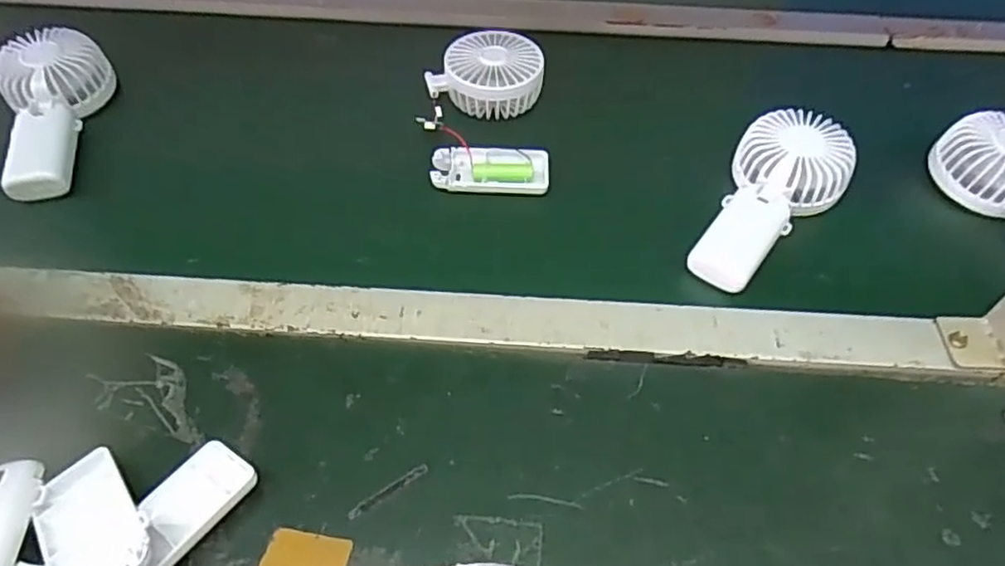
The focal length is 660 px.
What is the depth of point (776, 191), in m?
0.48
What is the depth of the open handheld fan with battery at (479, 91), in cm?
56.2
